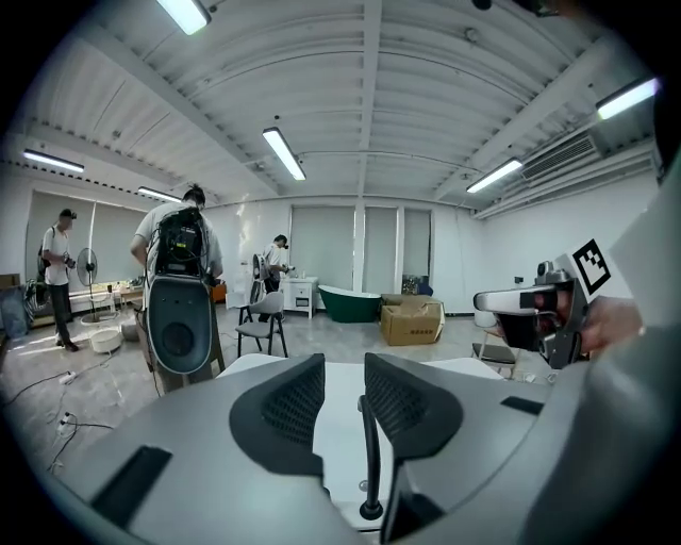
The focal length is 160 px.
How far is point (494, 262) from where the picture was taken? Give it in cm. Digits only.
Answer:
312.9
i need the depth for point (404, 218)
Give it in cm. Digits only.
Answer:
368.0
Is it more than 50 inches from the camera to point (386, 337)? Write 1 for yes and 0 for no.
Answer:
1
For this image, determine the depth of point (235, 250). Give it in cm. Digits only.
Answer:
370.3
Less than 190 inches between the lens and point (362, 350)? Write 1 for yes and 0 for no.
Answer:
1
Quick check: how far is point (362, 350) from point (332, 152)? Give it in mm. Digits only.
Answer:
2784
